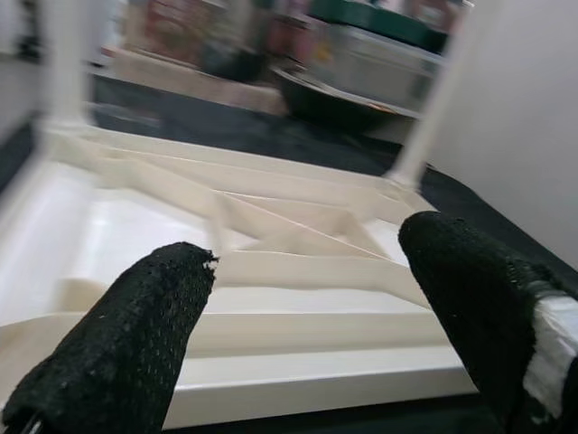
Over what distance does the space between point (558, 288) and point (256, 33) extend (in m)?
1.11

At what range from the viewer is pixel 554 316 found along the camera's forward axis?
0.186ft

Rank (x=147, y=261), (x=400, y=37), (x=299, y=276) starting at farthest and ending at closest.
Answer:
1. (x=400, y=37)
2. (x=299, y=276)
3. (x=147, y=261)

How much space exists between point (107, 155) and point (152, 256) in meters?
0.30

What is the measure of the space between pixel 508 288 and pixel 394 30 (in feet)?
2.80

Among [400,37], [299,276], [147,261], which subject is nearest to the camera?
[147,261]

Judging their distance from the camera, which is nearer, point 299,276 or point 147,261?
point 147,261

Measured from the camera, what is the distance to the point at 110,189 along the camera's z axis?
335 mm

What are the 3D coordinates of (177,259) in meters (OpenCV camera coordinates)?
(-0.027, 0.010, 0.085)

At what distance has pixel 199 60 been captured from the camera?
1.02m

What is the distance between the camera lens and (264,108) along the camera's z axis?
1093 mm

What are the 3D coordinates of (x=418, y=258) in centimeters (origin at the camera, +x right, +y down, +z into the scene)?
(3.2, 1.1, 9.5)

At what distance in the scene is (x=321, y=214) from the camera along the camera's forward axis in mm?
387

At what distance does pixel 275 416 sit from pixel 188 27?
40.74 inches

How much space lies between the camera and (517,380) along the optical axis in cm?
6.4

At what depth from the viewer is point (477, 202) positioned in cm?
75.3

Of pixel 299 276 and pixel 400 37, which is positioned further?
pixel 400 37

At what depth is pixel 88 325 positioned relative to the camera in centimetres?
6.3

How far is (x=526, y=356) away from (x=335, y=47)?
3.080ft

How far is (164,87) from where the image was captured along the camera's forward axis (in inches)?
40.01

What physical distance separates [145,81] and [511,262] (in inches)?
43.41

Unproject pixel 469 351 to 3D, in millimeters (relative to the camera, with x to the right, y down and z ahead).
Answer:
(36, 28, 76)

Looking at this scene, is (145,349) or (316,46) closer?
(145,349)
